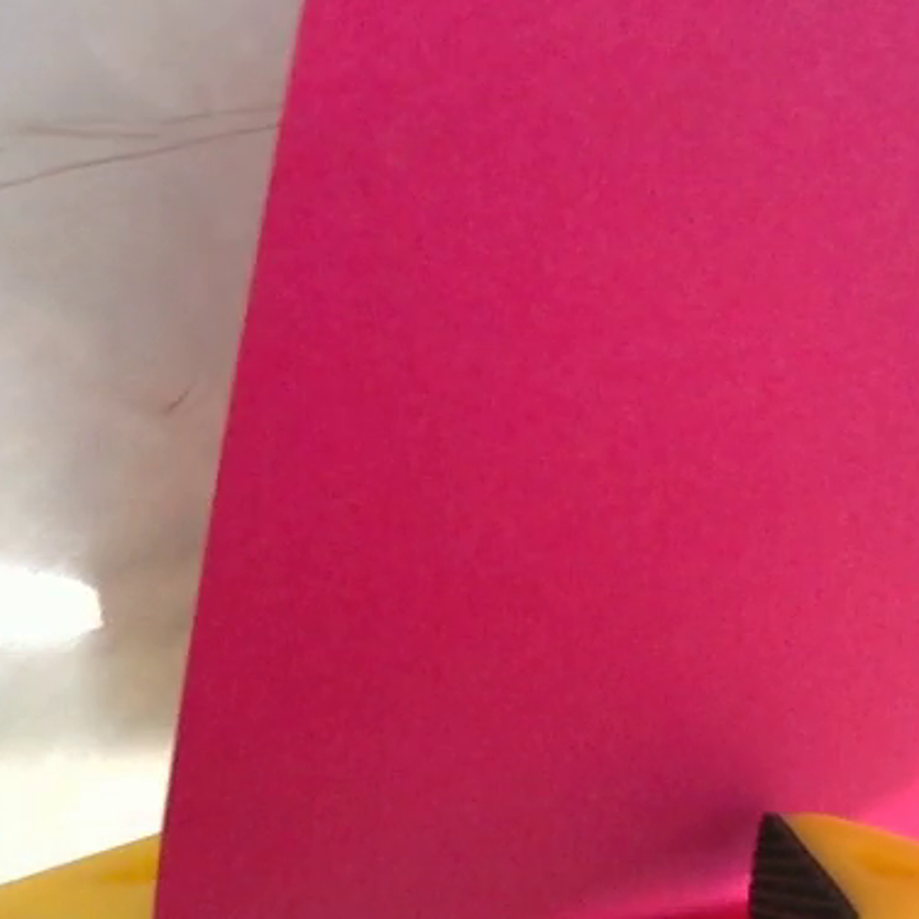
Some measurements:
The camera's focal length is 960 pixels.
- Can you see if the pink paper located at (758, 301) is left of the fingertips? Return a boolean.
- False
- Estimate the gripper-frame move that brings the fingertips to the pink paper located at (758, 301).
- Right 2.1 cm / up 5.2 cm / forward 1.3 cm
